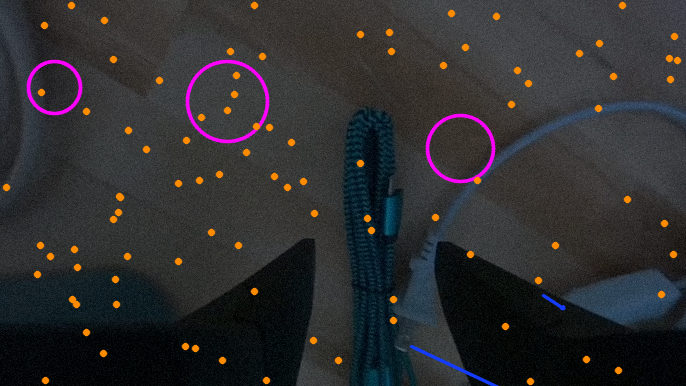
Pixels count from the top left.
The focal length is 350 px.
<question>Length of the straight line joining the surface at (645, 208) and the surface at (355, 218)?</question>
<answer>Approximately 5.1 inches.</answer>
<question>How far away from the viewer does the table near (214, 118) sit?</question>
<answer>Approximately 5.6 inches.</answer>
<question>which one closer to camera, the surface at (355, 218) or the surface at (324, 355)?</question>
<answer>The surface at (355, 218).</answer>
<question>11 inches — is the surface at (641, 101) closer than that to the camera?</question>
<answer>Yes.</answer>
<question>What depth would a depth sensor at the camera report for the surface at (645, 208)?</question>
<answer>Approximately 6.1 inches.</answer>
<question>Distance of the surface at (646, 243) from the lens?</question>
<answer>Approximately 6.4 inches.</answer>
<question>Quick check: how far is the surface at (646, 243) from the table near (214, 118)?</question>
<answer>Approximately 8.0 inches.</answer>
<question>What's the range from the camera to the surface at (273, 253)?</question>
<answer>Approximately 6.6 inches.</answer>
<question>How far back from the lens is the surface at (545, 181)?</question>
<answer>Approximately 5.9 inches.</answer>
